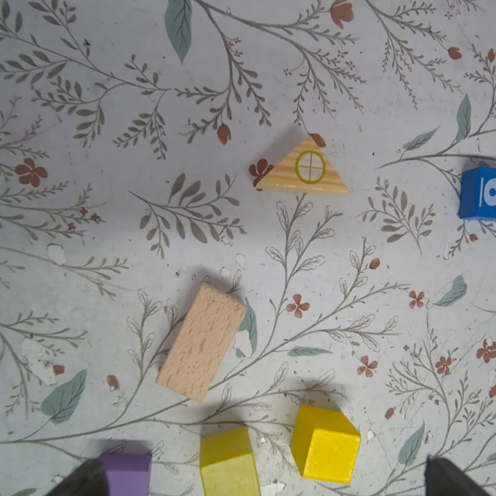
1. Without touching the camera, which way should the blue cube seen at 486,203 be moved sideways so that it's centred horizontally in the frame?
Left.
2. Moving the triangle toward the tan block seen at 206,334: is that a move to the left or to the right in this view?
Left.
3. For reaching the blue cube seen at 486,203, does the tan block seen at 206,334 go up or down in the picture?
Up.
4. Would a 0.094 meters advance of the gripper leave its fingertips short of the spot where they're even with the triangle?
Yes.
5. Which direction on screen, down or up, brings the triangle to the tan block seen at 206,334?
Down.
